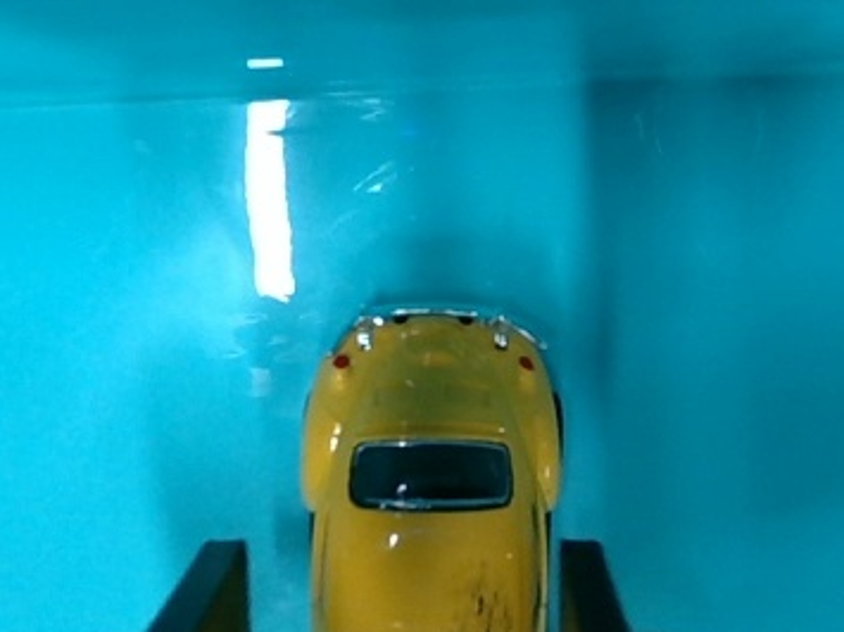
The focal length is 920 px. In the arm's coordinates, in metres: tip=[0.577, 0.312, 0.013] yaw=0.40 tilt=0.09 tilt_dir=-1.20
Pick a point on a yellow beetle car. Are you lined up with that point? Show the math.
Yellow beetle car: pixel (429, 571)
Spot straight below the gripper: (401, 586)
Gap right in the picture ≈ 0.007 m
Gap up in the picture ≈ 0.016 m
Picture right, in the arm's axes = (cos(yaw), sin(yaw)) = (cos(0.40), sin(0.40)) = (0.921, 0.389)
Picture up, in the arm's axes = (-sin(yaw), cos(yaw)) = (-0.389, 0.921)
Move = gap right × picture right + gap up × picture up = 0.007 × (0.921, 0.389) + 0.016 × (-0.389, 0.921) = (0.000, 0.017) m
Goal = tip + move = (0.577, 0.312) + (0.000, 0.017) = (0.577, 0.329) m
Length of the move = √(0.000² + 0.017²) = 0.017 m
Lined up (within 0.02 m)? 0.017 < 0.02, so yes
